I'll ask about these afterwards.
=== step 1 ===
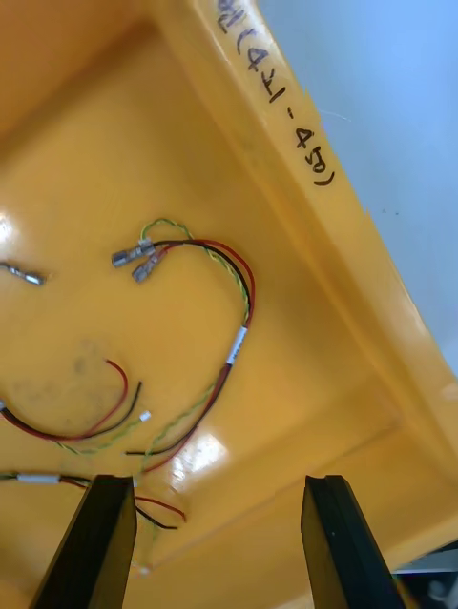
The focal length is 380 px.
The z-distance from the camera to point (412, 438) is 23.5 cm.
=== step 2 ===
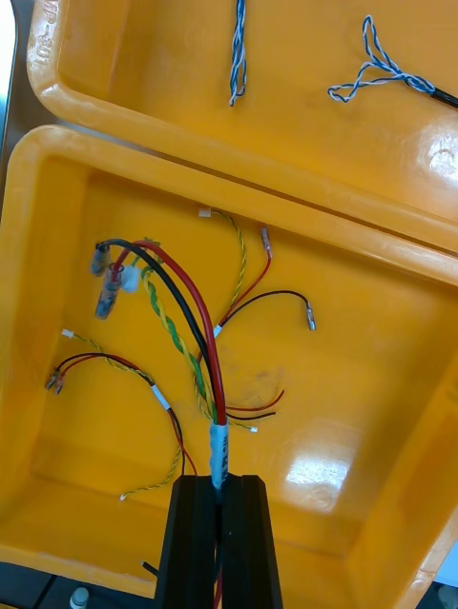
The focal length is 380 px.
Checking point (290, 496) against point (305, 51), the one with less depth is point (305, 51).
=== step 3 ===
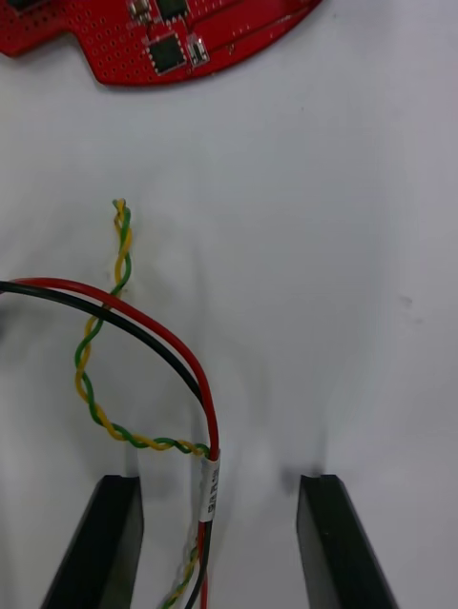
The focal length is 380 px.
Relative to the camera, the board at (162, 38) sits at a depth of 7.3 cm.
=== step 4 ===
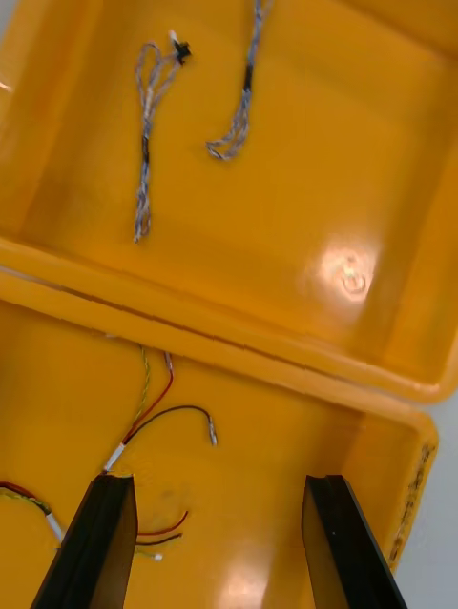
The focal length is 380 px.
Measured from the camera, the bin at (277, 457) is 30.8 cm away.
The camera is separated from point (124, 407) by 28.4 cm.
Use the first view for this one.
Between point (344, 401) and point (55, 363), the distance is 17.6 cm.
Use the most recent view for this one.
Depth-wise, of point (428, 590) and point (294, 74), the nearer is point (294, 74).
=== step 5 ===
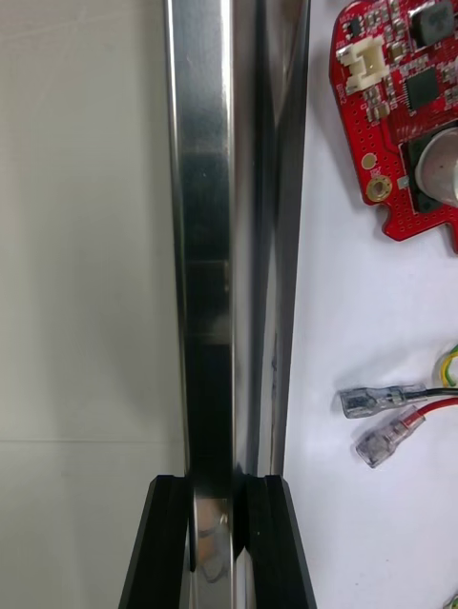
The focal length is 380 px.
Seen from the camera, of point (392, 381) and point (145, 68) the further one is point (392, 381).
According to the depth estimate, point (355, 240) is 9.6 cm from the camera.
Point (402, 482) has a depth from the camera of 12.1 cm.
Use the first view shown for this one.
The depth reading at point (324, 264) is 20.6 cm.
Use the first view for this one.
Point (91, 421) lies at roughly 22.7 cm from the camera.
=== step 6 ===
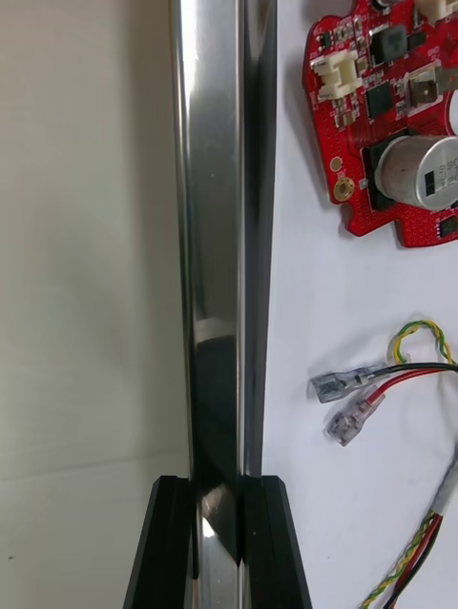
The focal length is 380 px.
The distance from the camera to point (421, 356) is 14.6 cm.
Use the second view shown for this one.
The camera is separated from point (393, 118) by 24.5 cm.
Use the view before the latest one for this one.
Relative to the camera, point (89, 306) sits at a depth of 10.5 cm.
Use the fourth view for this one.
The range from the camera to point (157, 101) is 27.8 cm.
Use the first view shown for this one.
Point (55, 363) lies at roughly 21.2 cm from the camera.
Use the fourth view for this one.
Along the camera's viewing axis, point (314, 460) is 31.4 cm out.
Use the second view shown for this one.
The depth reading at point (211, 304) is 28.3 cm.
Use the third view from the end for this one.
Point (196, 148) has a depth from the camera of 28.5 cm.
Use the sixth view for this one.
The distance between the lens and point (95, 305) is 11.7 cm.
